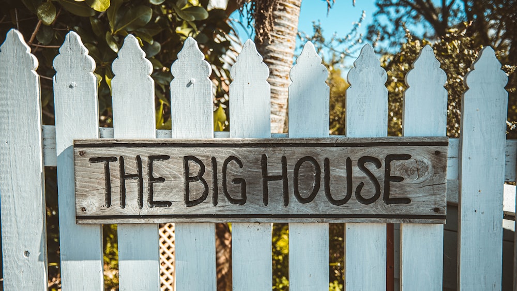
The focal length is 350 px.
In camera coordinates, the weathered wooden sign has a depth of 24 inches.
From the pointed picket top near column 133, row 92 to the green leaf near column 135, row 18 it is 11 inches.
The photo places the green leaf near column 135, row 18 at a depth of 32 inches.
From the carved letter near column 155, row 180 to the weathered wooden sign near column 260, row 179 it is 7 inches.
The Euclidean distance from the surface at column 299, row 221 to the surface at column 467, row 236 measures 12 inches.
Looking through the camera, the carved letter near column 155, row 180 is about 24 inches away.
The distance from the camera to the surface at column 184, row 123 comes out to 25 inches.
